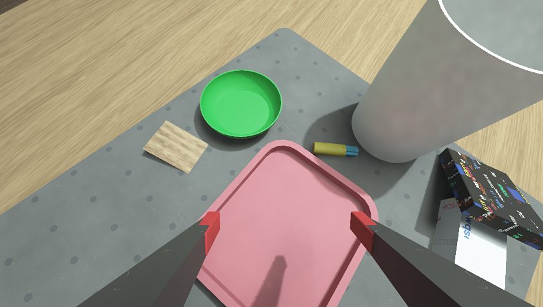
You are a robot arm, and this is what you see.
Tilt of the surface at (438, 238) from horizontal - 90°
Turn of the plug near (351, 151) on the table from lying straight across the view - 5°
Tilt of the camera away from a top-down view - 23°
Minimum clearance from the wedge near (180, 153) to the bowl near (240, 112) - 2.1 centimeters
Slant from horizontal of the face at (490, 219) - 63°
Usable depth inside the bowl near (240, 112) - 2.2 centimeters
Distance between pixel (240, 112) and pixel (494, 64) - 22.2 centimeters
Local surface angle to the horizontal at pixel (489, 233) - 0°
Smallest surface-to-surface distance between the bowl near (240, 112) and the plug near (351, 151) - 5.2 centimeters
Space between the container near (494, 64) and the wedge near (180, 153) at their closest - 18.3 centimeters
